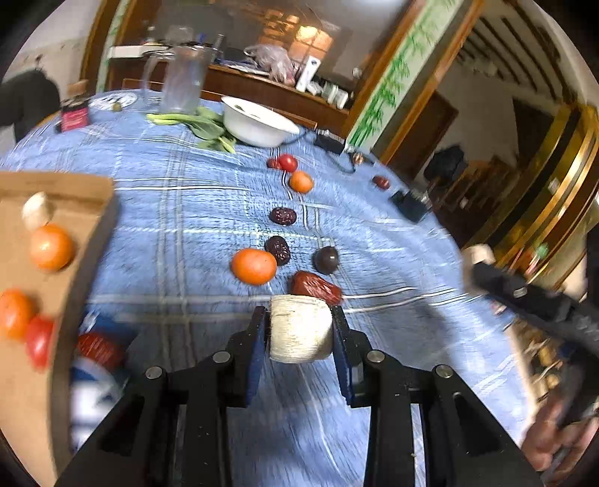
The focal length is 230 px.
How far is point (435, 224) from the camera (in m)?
0.46
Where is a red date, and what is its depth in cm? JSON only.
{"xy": [314, 286], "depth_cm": 17.3}
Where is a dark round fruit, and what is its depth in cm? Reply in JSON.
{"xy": [325, 260], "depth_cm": 21.3}
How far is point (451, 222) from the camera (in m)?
2.60
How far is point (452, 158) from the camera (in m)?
2.30
